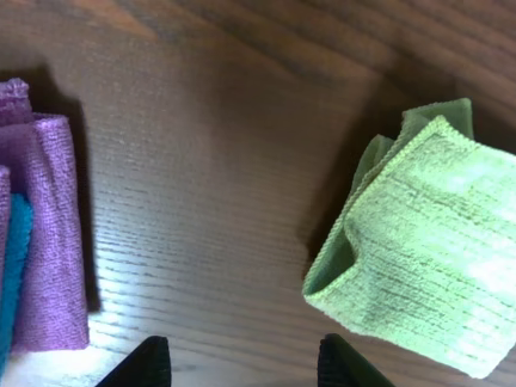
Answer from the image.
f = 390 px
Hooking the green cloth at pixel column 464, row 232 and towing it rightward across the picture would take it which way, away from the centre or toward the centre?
away from the centre
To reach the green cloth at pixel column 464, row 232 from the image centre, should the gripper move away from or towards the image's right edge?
towards
